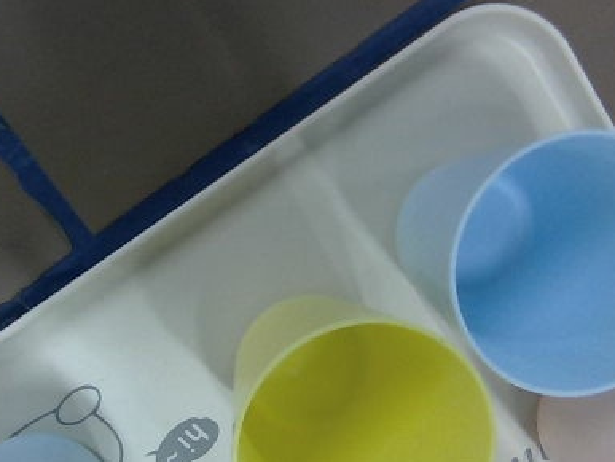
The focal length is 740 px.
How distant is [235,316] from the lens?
27.7 centimetres

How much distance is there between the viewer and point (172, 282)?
0.889ft

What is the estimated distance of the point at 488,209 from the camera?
0.944ft

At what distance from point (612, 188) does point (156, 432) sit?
0.180m

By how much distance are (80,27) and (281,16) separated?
0.072m

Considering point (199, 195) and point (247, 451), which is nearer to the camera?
point (247, 451)

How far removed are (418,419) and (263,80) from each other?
0.433 feet

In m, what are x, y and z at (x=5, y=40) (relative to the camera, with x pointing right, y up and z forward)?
(-0.106, 0.067, 0.254)

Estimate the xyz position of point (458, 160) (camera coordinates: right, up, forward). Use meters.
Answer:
(0.055, 0.026, 0.281)

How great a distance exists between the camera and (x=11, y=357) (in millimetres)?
262

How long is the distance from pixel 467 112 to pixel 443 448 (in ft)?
0.416

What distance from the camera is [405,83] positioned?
0.281m

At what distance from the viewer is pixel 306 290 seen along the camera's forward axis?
0.282m

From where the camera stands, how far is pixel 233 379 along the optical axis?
11.02 inches

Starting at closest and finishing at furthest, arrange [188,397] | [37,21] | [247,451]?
[247,451] → [37,21] → [188,397]

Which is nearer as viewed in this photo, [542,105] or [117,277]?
[117,277]

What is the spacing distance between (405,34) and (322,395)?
139mm

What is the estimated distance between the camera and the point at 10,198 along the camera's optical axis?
0.852ft

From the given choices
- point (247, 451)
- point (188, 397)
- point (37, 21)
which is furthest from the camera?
point (188, 397)

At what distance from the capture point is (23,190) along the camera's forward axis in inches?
10.26

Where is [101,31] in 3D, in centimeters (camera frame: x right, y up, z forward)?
(-7.3, 7.1, 26.1)

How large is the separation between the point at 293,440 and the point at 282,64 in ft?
0.456
